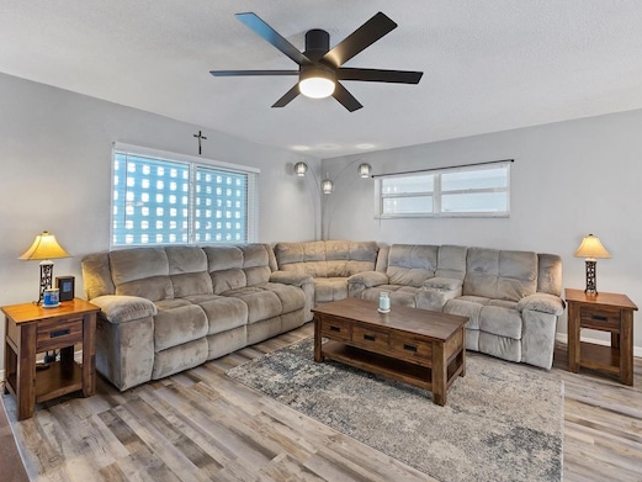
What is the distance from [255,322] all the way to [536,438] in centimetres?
250

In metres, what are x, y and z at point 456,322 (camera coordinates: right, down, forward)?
(1.13, 0.67, 2.70)

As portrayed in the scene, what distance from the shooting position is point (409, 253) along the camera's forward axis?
4580 millimetres

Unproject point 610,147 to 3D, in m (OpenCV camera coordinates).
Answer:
(3.08, -1.00, 3.42)

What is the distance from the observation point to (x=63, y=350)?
2.77 m

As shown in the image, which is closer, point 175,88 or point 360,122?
point 175,88

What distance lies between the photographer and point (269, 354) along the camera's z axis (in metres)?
3.27

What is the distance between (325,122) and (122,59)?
208 cm

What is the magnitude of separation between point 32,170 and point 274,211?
290cm

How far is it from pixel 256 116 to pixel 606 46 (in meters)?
3.05

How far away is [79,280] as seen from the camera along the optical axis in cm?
314

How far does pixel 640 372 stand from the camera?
9.66ft

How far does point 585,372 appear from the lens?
2.92 meters

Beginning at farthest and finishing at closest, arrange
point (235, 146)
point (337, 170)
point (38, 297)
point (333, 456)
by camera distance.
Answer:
point (337, 170), point (235, 146), point (38, 297), point (333, 456)

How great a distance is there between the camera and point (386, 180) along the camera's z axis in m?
5.20

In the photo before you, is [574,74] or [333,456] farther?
[574,74]

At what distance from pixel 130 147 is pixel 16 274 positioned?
5.05 feet

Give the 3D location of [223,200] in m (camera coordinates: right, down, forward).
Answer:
(-1.34, -0.57, 4.51)

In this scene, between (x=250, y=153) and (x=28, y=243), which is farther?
(x=250, y=153)

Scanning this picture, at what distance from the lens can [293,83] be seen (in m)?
2.78

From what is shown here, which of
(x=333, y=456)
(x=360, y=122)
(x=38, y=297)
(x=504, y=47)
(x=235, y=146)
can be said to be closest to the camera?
(x=333, y=456)

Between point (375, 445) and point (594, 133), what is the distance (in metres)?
3.89

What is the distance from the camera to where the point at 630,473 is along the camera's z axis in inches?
68.3
